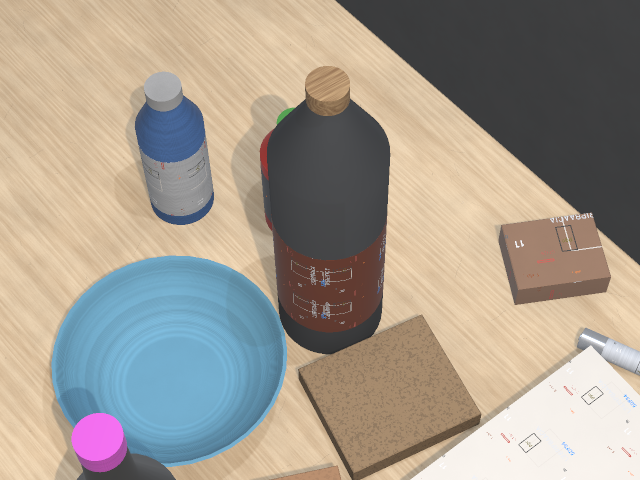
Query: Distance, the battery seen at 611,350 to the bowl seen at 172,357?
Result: 36.3 cm
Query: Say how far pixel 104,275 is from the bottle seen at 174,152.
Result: 14.1 cm
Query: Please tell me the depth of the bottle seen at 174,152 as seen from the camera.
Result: 114.3 cm
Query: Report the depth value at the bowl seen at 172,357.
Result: 116.5 cm
